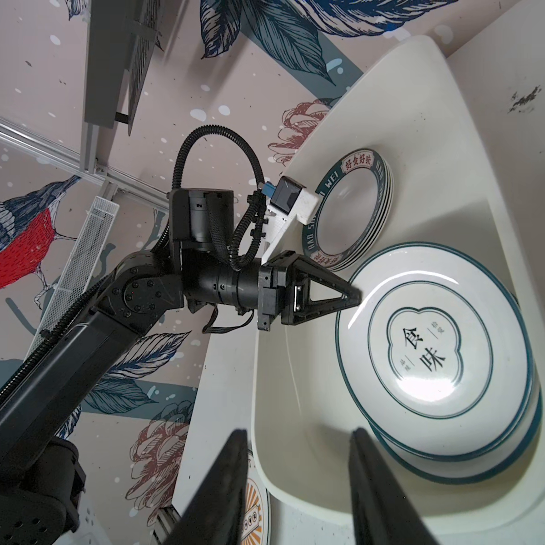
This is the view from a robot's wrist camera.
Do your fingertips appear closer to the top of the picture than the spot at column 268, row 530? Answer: Yes.
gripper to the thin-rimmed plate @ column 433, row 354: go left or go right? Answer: Should be right.
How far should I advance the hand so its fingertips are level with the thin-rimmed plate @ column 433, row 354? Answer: Something like 0.156 meters.
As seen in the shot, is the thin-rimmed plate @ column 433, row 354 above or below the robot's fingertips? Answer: The thin-rimmed plate @ column 433, row 354 appears above the robot's fingertips in the shot.
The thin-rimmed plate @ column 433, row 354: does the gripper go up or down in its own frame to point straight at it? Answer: Move the gripper down.
